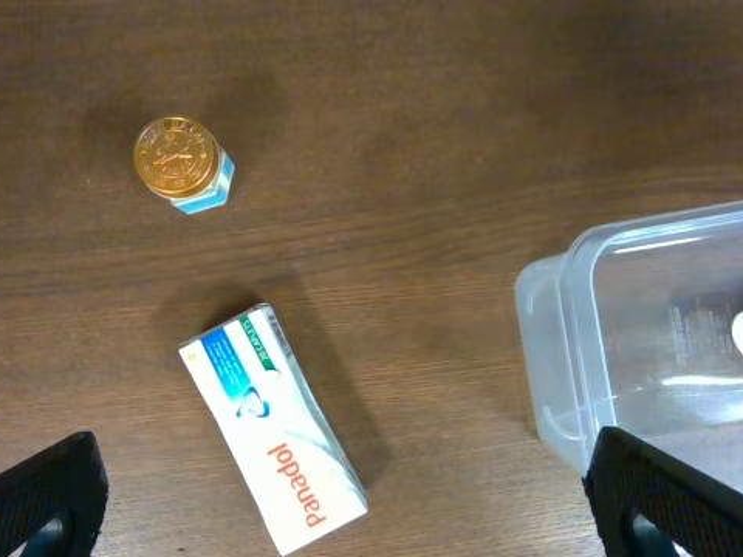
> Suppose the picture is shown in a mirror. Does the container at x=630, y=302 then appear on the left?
yes
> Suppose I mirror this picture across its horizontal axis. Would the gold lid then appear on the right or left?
left
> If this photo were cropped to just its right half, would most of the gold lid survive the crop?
no
